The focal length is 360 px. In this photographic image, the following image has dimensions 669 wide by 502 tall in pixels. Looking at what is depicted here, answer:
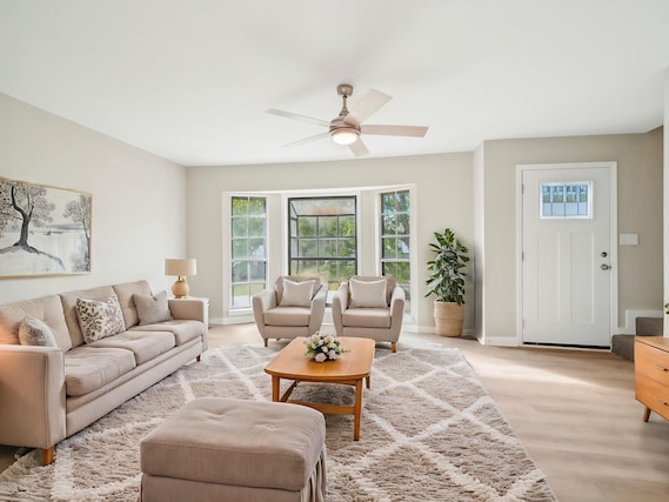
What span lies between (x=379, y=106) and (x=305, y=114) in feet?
3.90

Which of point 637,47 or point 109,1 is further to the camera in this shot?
point 637,47

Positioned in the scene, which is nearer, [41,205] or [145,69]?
[145,69]

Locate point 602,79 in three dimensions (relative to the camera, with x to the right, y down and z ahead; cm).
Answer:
(220, -141, 286)

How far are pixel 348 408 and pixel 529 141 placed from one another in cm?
395

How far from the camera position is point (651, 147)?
4181mm

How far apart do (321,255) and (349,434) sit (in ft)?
12.4

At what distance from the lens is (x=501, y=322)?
4.52 metres

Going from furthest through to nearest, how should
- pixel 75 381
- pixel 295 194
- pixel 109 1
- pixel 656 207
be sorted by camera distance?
1. pixel 295 194
2. pixel 656 207
3. pixel 75 381
4. pixel 109 1

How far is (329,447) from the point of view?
226 centimetres

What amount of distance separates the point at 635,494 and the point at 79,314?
418 cm

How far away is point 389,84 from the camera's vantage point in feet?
9.61

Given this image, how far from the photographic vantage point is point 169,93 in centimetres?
310

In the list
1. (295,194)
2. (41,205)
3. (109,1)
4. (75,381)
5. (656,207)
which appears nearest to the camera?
(109,1)

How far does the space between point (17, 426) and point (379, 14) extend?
10.6 feet

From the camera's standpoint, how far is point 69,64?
8.59 feet

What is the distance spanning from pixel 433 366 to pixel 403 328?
1606 millimetres

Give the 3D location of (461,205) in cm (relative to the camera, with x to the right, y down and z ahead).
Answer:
(184, -66, 511)

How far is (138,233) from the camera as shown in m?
4.75

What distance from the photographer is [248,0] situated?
1.95 meters

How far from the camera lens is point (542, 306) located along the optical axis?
4.41 metres

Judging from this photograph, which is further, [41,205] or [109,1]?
[41,205]

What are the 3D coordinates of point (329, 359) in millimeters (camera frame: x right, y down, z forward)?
(-34, 846, 2781)
